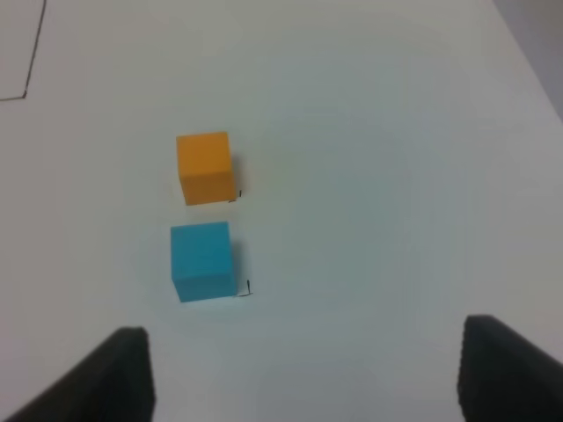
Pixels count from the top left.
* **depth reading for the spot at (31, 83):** 51.2 cm.
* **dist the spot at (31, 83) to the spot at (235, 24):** 20.9 cm.
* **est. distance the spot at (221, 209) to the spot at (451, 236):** 18.2 cm.
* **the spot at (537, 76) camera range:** 52.1 cm.
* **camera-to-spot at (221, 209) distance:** 43.2 cm.
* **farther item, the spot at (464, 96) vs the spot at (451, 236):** The spot at (464, 96).
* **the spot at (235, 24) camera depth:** 56.4 cm.
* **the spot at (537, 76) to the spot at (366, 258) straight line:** 27.1 cm.
